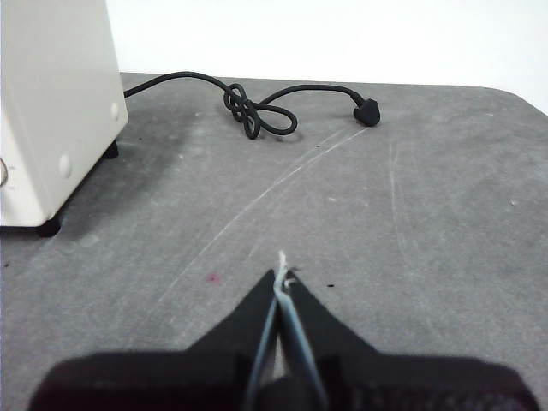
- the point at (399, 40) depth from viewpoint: 0.699 m
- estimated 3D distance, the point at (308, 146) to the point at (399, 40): 0.352 m
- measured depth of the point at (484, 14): 0.660 m
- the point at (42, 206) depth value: 0.280 m
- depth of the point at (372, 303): 0.273 m
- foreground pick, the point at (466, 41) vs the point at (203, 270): The point at (203, 270)
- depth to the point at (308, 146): 0.492 m
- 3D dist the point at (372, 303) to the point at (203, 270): 0.127 m
